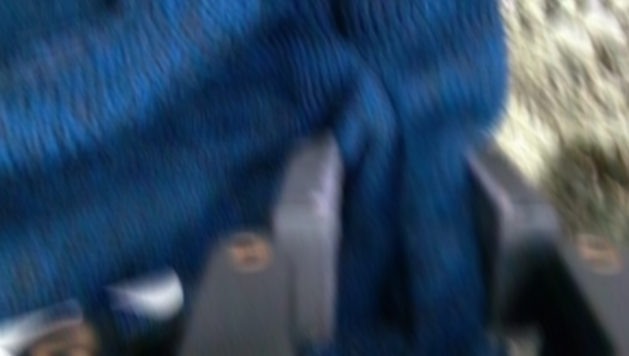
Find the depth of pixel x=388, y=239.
95 millimetres

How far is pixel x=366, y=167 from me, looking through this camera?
96 millimetres

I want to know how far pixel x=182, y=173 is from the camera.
96 millimetres

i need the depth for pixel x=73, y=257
90 millimetres

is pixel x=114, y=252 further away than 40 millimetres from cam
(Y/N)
Y

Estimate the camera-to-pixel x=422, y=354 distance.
81 millimetres

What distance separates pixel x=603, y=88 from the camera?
100 millimetres

